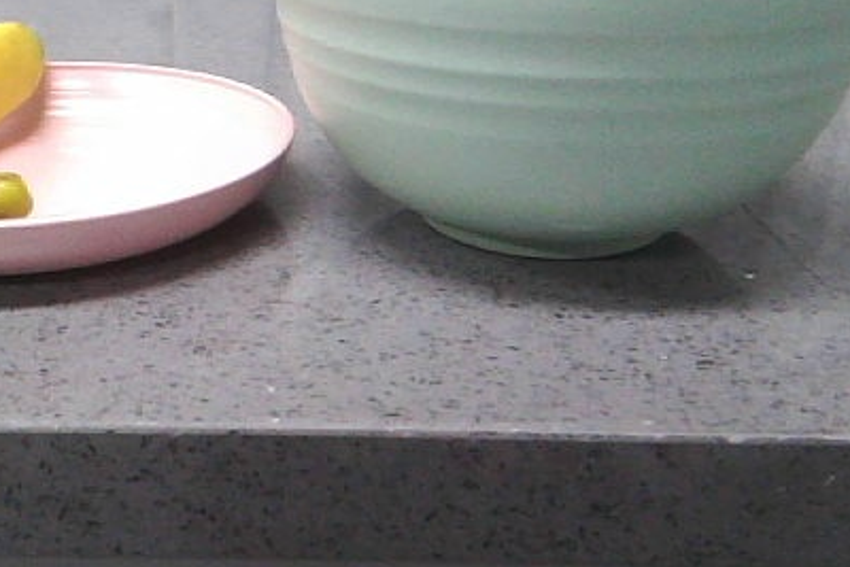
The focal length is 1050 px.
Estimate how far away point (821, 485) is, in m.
0.25
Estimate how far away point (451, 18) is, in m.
0.27
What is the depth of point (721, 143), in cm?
28.1
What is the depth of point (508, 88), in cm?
27.2
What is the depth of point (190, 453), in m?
0.26
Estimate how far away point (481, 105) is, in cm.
27.8
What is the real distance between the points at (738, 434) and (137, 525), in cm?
14.9
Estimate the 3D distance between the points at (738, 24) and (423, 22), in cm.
7.8
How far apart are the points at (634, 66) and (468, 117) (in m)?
0.04
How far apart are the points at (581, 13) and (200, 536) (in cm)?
16.1
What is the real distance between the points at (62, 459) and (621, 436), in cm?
13.6
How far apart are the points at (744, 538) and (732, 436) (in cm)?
2.9
